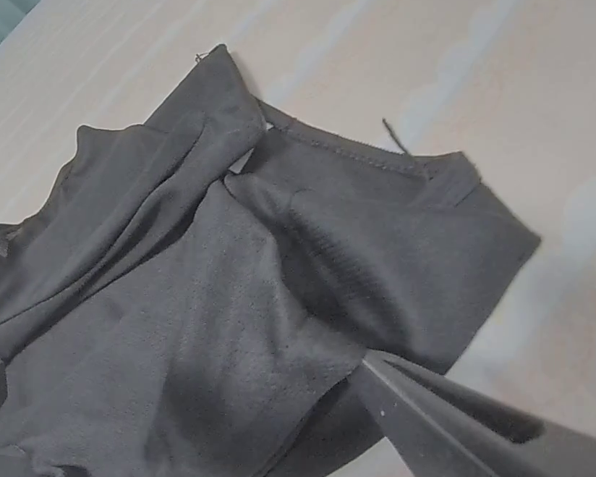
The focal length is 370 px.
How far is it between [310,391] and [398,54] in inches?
6.05

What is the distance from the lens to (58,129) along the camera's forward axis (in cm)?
30.7

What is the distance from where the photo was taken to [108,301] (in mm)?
181

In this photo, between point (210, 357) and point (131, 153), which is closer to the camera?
point (210, 357)

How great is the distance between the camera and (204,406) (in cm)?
12.9

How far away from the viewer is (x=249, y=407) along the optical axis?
122mm

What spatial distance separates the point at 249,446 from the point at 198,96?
0.181 m

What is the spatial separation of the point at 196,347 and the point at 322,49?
0.548ft

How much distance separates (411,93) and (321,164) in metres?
0.052

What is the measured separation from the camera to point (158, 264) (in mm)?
177

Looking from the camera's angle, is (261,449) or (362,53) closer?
(261,449)

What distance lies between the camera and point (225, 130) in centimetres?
16.3

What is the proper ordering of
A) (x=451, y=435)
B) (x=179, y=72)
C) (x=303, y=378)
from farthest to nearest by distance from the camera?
(x=179, y=72), (x=303, y=378), (x=451, y=435)

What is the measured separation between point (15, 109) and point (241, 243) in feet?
1.654

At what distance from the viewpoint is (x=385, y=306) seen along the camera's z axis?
0.122 metres

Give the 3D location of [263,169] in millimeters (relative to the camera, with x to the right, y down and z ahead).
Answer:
(-16, -32, 177)

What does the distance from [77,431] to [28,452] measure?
37 millimetres

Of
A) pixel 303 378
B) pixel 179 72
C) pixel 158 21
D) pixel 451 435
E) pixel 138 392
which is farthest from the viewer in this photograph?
pixel 158 21

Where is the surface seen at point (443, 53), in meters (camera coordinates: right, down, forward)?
(0.072, -0.080, 0.164)

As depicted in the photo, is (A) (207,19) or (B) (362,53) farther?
(A) (207,19)

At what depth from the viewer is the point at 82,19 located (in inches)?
17.63

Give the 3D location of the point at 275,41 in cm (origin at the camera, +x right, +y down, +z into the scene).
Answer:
(-0.8, -12.2, 21.8)

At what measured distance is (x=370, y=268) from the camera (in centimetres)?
12.4
